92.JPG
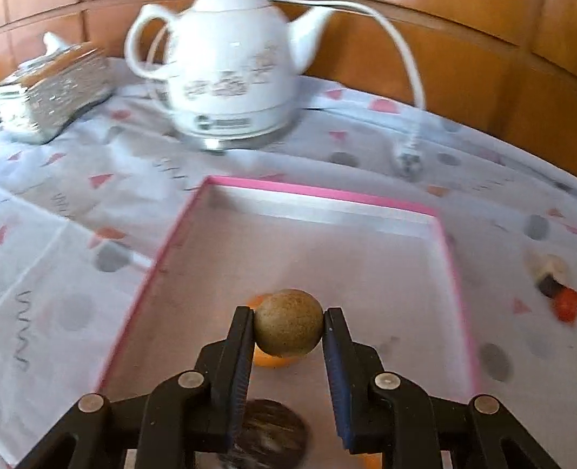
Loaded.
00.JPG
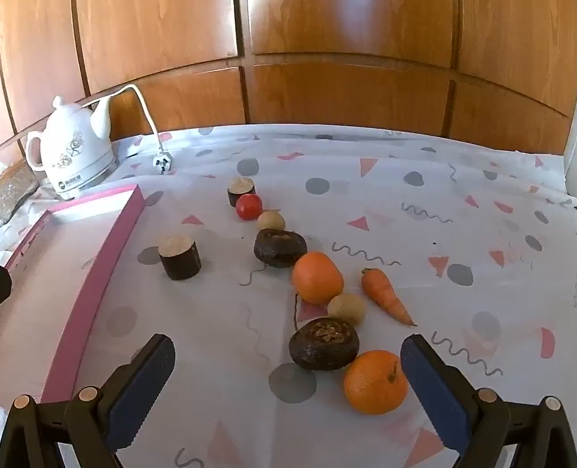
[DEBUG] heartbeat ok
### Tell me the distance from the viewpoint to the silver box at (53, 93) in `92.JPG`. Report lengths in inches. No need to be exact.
Somewhere near 13 inches.

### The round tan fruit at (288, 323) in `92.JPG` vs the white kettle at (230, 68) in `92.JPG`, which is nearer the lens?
The round tan fruit, I think.

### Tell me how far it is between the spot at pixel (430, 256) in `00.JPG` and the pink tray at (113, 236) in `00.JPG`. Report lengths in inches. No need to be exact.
Looks like 13 inches.

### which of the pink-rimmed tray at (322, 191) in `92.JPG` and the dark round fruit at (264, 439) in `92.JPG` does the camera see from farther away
That would be the pink-rimmed tray.

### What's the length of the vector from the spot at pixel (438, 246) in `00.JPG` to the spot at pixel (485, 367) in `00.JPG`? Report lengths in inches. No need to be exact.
They're about 6 inches apart.

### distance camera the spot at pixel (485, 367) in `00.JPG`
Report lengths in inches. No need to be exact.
6 inches, roughly.

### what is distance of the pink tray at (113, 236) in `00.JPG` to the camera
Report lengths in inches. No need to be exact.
Close to 10 inches.

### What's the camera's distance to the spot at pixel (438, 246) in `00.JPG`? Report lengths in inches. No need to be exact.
About 10 inches.

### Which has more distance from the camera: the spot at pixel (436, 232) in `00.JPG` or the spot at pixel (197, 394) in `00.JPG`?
My answer is the spot at pixel (436, 232) in `00.JPG`.

